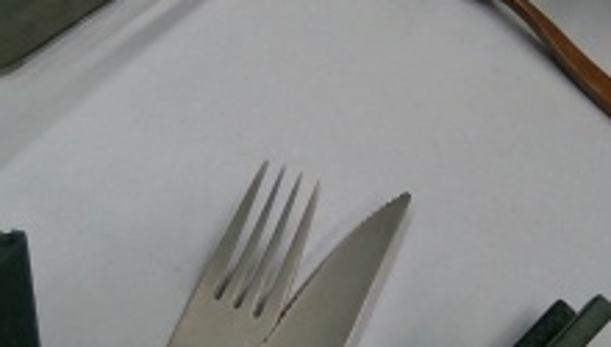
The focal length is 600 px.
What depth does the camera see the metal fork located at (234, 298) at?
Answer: About 6.3 in
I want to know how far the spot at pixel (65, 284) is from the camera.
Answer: About 6.1 in
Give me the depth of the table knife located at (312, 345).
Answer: About 6.0 in
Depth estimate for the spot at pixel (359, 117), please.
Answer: About 8.8 in
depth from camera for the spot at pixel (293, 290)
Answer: About 6.5 in
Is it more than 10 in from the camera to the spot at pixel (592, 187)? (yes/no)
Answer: No
